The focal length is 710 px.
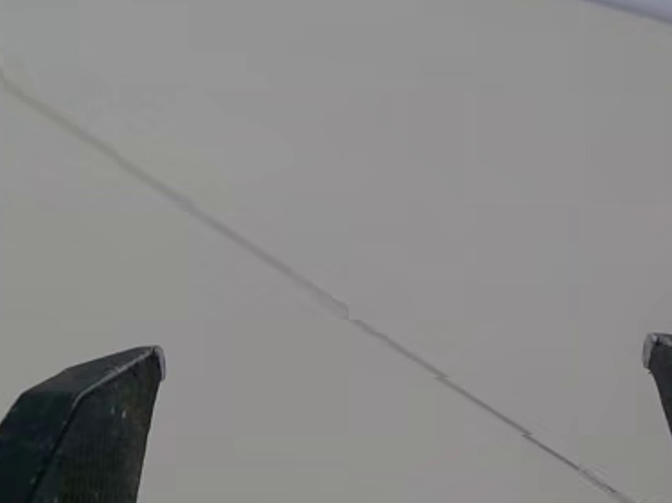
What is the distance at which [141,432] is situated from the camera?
0.094 m

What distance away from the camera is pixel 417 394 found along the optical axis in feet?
0.814

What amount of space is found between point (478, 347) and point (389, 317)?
0.037 m

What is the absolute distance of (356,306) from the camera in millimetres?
285

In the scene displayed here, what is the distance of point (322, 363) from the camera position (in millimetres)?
260

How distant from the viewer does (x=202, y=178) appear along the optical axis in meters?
0.359

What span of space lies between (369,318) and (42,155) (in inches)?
8.27

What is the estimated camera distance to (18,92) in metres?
0.434

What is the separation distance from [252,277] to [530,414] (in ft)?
0.416

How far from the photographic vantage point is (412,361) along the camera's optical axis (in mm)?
261

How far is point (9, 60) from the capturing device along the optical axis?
1.542 ft

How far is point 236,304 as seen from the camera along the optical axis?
0.286 metres

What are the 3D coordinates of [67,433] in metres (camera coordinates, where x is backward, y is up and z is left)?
(-0.070, -0.018, 0.027)

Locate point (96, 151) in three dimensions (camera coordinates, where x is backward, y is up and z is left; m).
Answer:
(-0.380, 0.053, 0.128)

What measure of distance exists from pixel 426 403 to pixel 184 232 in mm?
142

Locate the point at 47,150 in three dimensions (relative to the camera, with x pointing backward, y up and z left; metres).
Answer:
(-0.382, 0.054, 0.155)
